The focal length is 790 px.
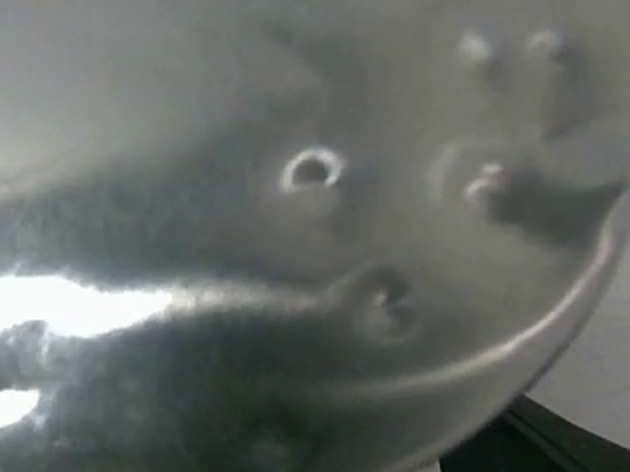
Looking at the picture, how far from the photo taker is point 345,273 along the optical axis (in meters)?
0.051

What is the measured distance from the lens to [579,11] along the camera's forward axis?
5.0 centimetres

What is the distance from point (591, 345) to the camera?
19.9 cm

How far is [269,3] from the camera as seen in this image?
5.4cm

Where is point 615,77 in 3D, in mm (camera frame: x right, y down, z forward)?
(18, -10, 50)

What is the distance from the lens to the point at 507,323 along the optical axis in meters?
0.048

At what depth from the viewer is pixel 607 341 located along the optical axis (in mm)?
200

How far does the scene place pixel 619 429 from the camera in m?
0.195

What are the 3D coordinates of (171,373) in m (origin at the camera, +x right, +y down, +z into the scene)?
(-0.009, 0.009, 0.048)

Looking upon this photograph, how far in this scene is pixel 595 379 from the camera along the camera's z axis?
0.197 m

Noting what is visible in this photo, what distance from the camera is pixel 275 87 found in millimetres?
53

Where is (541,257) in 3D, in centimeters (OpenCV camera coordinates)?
(1.3, 0.1, 4.8)
